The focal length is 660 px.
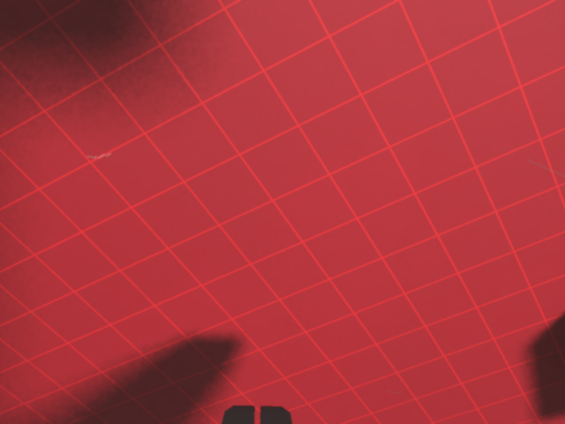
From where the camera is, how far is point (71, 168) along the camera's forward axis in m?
0.120

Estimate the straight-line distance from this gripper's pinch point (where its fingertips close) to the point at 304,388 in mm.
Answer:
43

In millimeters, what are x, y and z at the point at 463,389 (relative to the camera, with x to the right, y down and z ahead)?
(45, 44, 163)

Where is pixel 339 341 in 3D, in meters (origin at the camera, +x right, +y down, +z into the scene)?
(0.013, 0.030, 0.151)

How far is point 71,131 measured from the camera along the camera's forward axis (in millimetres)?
115

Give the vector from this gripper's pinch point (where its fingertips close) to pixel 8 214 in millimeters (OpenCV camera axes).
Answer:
(-48, -36, 6)

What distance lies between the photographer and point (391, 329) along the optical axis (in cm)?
14.9

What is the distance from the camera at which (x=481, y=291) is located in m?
0.142

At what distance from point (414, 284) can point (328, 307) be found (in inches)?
0.75

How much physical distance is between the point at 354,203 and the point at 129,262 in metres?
0.047

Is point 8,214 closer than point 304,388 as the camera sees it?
Yes

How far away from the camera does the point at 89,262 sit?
0.134 m

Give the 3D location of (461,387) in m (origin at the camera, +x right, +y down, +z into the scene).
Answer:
(0.044, 0.043, 0.163)

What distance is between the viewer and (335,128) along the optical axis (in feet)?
0.380

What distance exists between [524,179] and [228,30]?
0.062 meters

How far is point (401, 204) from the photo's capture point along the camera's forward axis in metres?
0.127

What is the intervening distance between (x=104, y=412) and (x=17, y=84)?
0.092 meters

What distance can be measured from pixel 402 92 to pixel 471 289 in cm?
5.2

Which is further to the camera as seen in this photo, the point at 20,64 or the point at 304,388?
the point at 304,388

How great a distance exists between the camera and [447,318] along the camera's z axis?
147 mm

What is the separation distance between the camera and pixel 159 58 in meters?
0.107

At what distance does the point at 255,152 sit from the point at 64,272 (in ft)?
0.163
